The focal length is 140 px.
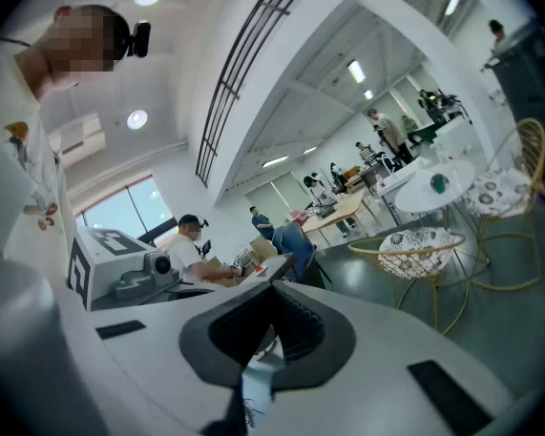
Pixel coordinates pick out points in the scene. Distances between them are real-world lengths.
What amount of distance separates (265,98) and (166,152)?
12.968ft

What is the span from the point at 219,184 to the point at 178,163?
1.948 metres

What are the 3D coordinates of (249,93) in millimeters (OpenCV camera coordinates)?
(-355, -1895, 1754)

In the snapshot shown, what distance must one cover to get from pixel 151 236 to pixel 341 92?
6541mm

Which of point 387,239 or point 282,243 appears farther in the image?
point 282,243

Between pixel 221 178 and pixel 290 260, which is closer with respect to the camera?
pixel 290 260

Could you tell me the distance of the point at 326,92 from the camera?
2605 millimetres

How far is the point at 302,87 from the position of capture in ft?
6.338

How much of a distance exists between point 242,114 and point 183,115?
7.940 feet

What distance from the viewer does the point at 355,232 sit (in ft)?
8.936

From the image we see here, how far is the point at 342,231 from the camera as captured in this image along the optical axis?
291.6cm

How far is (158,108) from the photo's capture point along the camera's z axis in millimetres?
2362

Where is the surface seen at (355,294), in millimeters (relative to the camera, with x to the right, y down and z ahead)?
(787, 736, 1183)

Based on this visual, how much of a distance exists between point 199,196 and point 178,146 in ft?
6.048

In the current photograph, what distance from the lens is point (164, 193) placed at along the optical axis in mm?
3664

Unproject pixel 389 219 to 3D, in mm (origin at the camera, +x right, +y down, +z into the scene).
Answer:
(2095, 51, 2162)

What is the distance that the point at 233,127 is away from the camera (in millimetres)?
2333

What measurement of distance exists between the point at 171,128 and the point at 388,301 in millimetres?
5436

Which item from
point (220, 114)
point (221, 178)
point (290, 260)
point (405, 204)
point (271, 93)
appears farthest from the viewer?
point (221, 178)

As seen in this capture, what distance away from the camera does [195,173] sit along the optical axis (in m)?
4.283

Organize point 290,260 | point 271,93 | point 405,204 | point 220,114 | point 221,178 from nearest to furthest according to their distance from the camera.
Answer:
point 405,204, point 290,260, point 271,93, point 220,114, point 221,178

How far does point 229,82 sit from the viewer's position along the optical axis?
1934 mm

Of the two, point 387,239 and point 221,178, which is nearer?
point 387,239
